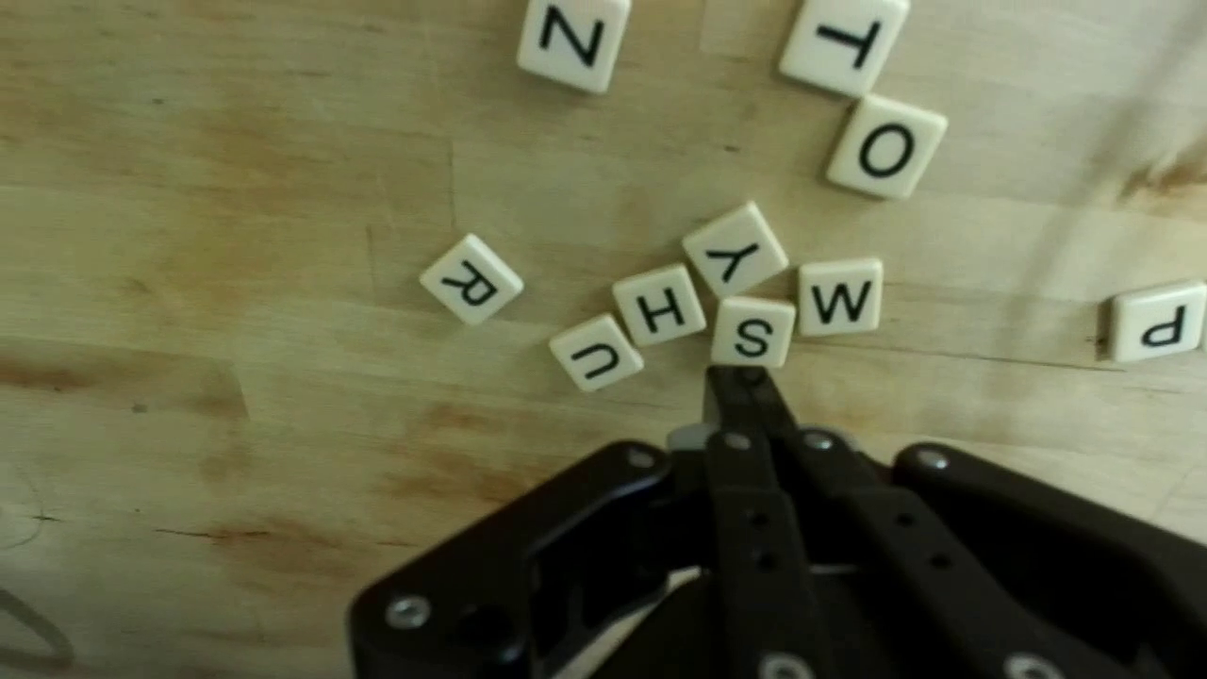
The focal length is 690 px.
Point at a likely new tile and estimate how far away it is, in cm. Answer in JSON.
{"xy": [894, 130], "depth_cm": 14.2}
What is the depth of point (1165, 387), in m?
0.179
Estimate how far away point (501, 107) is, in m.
0.148
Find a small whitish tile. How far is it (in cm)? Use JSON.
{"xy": [471, 279], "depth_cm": 16.8}
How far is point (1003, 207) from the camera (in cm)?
15.4
